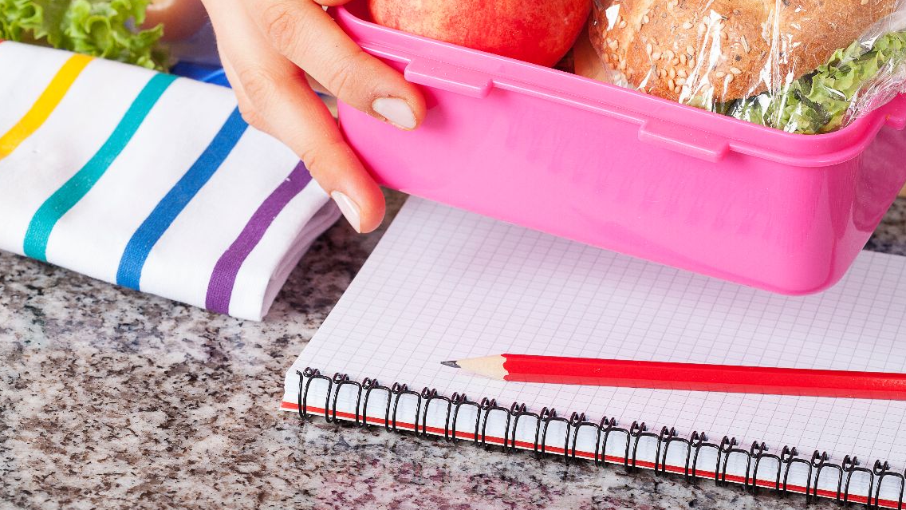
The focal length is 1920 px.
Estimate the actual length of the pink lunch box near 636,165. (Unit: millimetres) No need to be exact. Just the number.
157
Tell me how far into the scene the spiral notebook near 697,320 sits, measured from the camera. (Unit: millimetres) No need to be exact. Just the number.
596
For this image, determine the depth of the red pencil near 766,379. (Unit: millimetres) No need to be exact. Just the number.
563
